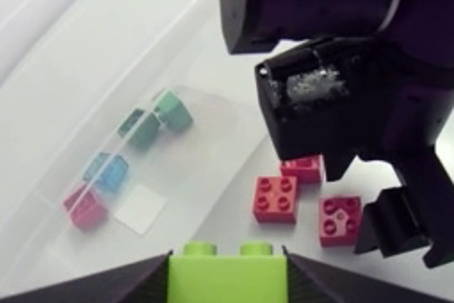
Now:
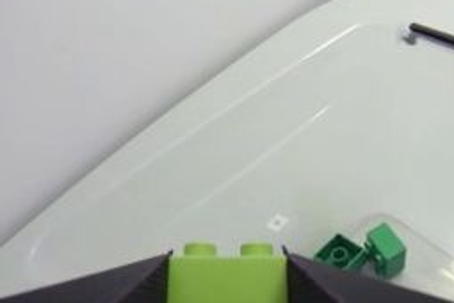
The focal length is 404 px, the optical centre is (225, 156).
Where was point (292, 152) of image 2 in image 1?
[108, 62]
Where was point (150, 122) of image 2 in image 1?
[5, 78]
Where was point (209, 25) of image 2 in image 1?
out of view
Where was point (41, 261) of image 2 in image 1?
out of view
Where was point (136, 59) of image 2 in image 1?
out of view
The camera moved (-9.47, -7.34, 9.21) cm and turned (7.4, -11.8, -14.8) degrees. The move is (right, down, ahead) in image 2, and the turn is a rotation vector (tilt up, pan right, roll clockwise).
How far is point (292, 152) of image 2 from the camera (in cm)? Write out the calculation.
Same point in image 1: (108, 62)
Lens distortion: too large to triangulate
Depth ≈ 44.7 cm
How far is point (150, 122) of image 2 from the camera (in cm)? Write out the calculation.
Same point in image 1: (5, 78)
Lens distortion: too large to triangulate
Depth ≈ 58.4 cm
